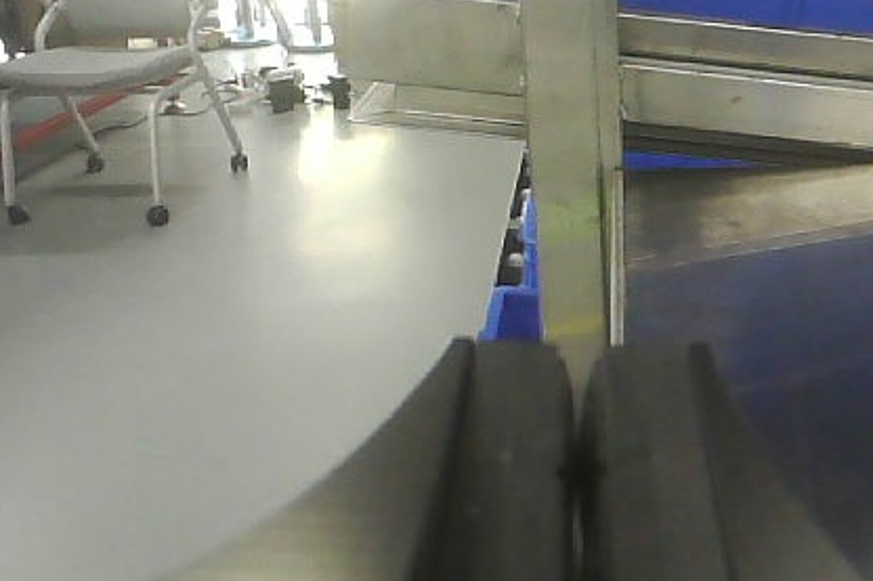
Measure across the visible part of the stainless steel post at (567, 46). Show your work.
True size ≈ 6.1 cm
Edge pixels: (523, 48), (615, 44)
Size in the image = √((615 - 523)² + (48 - 44)²) = 92 px
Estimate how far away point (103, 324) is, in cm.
216.7
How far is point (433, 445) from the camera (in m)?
0.091
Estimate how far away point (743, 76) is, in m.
0.701
